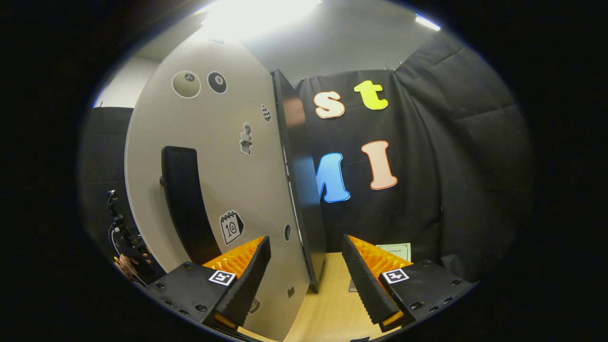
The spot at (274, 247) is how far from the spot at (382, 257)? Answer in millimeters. My estimate is 216 millimeters.
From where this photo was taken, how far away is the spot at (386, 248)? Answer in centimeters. Looks like 50.9 centimeters.
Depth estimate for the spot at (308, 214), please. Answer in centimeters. It's roughly 43.4 centimeters from the lens.
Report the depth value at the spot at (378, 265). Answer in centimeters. I'd say 7.7 centimeters.
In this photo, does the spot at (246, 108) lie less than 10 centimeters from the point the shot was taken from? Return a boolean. false
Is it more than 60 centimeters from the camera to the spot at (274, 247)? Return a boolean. false
